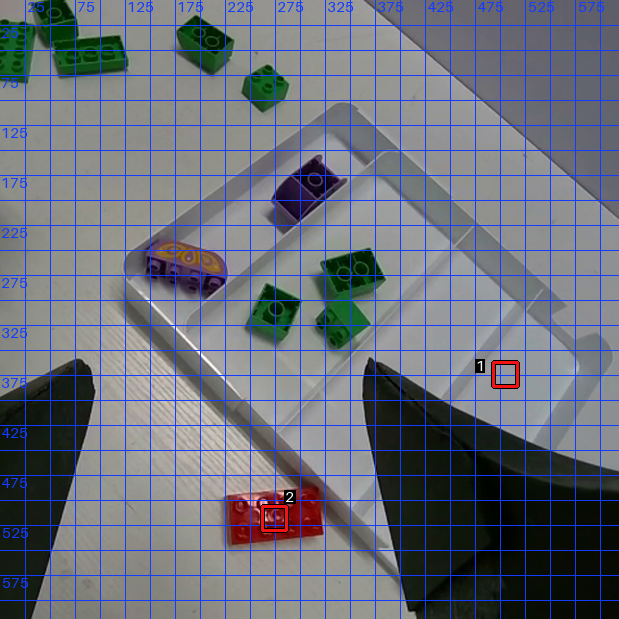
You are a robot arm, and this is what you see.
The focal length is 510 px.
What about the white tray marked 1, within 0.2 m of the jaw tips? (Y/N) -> N
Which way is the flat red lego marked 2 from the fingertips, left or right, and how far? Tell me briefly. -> I'd say 0.024 m right.
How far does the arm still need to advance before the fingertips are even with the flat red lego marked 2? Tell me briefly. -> About 0.028 m, forward only.
